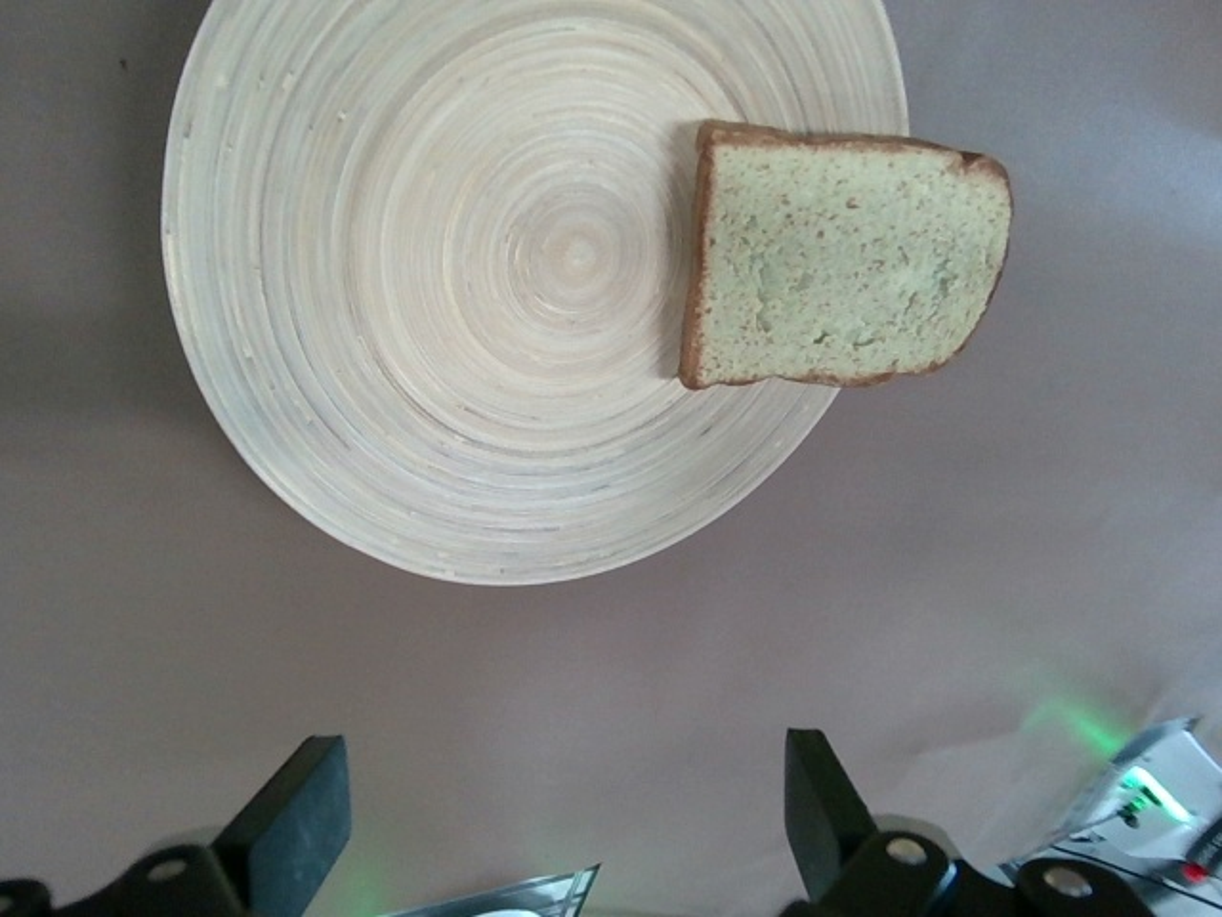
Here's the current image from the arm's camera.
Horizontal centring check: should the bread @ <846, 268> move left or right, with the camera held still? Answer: left
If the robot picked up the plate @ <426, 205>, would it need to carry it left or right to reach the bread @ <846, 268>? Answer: right
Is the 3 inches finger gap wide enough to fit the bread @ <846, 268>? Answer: no
